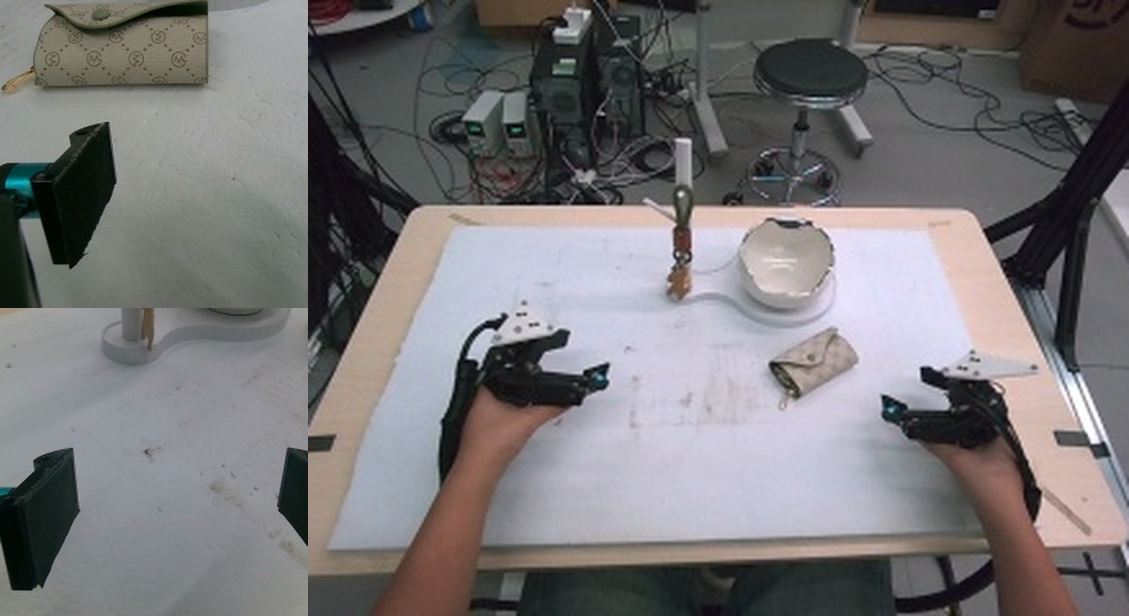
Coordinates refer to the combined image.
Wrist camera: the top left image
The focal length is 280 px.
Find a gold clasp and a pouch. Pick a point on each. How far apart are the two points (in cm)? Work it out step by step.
Gold clasp: pixel (18, 80), depth ≈ 17.2 cm
Pouch: pixel (124, 45), depth ≈ 15.7 cm
Offset in the image plane ≈ 7.2 cm
Depth offset = 17.2 - 15.7 = 1.5 cm
Straight-line distance = sqrt(offset in the image plane^2 + depth offset^2) = sqrt(7.2^2 + 1.5^2) = 7.4 cm
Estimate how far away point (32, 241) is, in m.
0.116
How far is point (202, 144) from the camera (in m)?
0.145
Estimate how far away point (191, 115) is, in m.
0.157
